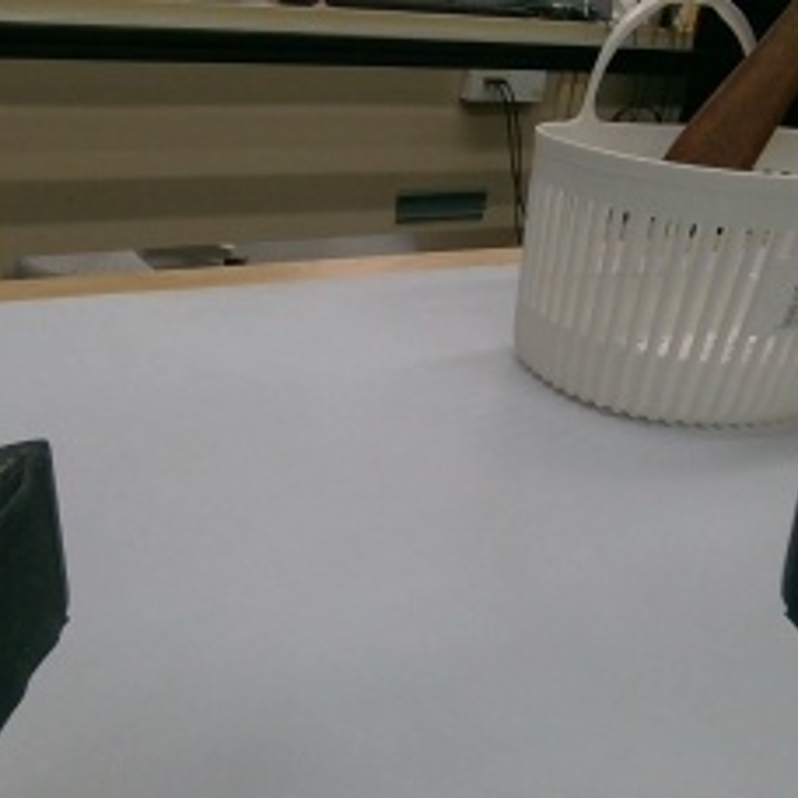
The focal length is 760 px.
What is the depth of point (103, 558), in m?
0.22
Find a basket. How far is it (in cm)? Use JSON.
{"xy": [705, 281], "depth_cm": 27.5}
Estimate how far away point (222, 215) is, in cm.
146.0
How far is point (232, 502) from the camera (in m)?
0.25
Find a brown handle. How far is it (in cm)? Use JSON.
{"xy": [722, 141], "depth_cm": 32.5}
